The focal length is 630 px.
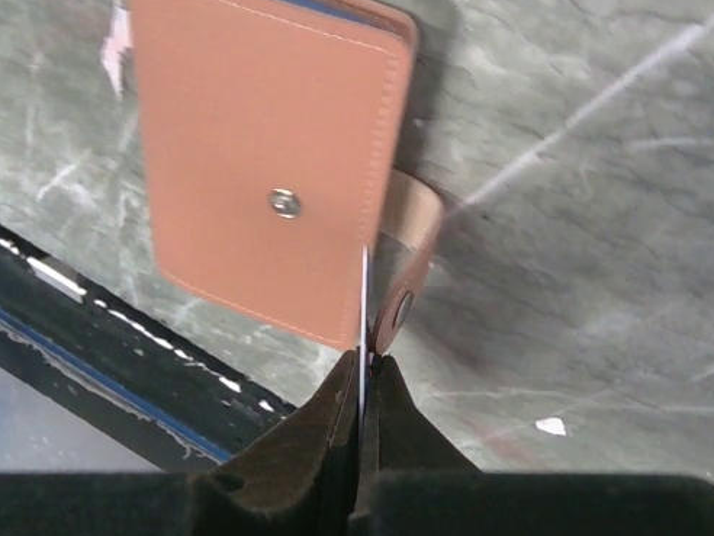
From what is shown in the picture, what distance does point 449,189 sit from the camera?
16.6 cm

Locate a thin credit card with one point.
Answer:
(362, 308)

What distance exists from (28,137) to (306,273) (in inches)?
5.04

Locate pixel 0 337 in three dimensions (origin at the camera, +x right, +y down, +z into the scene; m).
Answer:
(-0.191, 0.038, 0.346)

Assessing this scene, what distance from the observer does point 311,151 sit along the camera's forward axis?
0.15 metres

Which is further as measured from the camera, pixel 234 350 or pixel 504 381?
pixel 234 350

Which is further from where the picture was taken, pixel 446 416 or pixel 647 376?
pixel 446 416

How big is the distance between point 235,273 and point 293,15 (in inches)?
3.37

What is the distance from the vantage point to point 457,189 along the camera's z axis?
165 millimetres

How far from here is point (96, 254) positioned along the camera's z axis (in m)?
0.26

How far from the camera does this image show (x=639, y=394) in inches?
6.98

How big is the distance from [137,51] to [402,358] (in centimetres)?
12.3

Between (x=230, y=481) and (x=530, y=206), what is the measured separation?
4.37 inches

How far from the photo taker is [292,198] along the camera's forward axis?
16.7 cm

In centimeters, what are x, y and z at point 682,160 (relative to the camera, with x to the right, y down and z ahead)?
(7.1, -2.3, 13.4)

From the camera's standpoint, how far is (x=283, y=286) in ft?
0.63

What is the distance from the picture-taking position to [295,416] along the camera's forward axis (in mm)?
101
